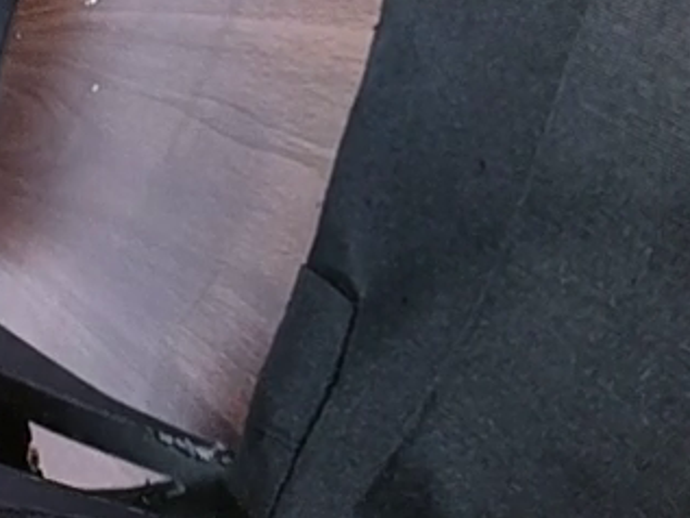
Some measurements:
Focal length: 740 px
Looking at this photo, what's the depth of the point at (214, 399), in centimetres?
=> approximately 17.6 centimetres
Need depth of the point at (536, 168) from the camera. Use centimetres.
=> approximately 10.2 centimetres
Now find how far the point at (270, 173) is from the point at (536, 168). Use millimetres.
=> approximately 83 millimetres
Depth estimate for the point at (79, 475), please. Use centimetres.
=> approximately 23.5 centimetres
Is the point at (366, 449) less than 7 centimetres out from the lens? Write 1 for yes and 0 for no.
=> 0
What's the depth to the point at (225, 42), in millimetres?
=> approximately 200 millimetres
